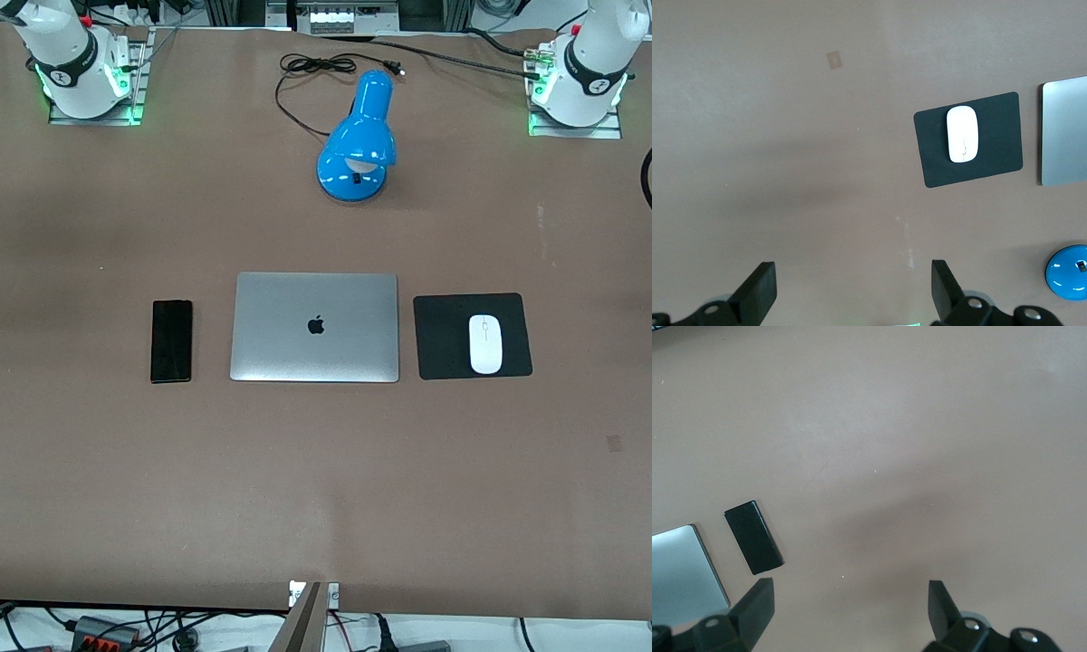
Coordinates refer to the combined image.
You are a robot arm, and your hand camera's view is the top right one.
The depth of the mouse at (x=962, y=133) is 0.517 metres.
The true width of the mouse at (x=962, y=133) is 0.060 metres.
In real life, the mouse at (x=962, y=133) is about 0.111 metres long.
